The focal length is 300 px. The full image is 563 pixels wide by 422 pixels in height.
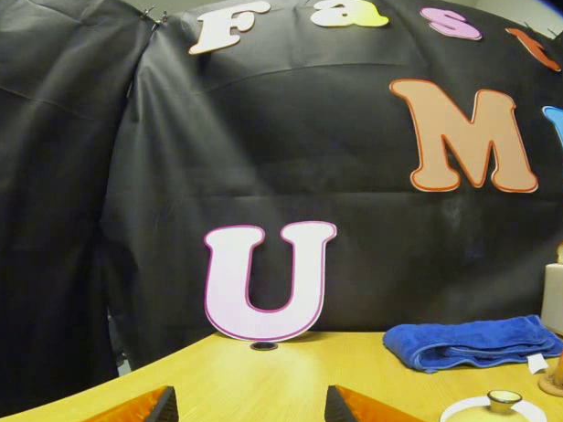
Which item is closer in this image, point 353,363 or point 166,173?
point 353,363

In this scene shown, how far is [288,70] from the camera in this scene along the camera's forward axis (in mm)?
701

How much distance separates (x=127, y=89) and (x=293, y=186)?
0.696m

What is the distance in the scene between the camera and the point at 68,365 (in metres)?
0.523

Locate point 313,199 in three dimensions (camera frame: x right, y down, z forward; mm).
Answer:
(75, -31, 673)

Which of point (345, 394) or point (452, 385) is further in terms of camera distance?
point (452, 385)

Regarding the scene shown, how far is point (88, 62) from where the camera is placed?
2.106ft

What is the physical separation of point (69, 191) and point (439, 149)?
0.916 m

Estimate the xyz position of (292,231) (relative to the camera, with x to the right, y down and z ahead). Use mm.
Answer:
(26, 53, 670)

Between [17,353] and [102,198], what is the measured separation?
21.51 inches

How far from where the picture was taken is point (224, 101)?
754mm

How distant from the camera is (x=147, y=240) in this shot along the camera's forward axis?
2.332 feet

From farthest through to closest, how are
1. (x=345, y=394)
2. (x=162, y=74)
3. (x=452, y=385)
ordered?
1. (x=162, y=74)
2. (x=452, y=385)
3. (x=345, y=394)

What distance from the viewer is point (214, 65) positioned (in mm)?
771

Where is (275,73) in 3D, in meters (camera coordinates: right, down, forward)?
(-0.007, -0.424, 0.711)

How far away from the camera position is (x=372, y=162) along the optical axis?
638 millimetres

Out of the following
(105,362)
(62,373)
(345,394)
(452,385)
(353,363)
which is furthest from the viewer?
(105,362)

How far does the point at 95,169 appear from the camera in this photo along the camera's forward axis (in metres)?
0.719

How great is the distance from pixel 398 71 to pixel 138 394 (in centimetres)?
90.0

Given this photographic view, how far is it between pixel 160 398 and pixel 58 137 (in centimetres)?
78.3

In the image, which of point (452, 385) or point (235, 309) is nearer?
point (452, 385)

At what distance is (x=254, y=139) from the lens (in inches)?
28.40

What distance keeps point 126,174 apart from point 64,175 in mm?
184
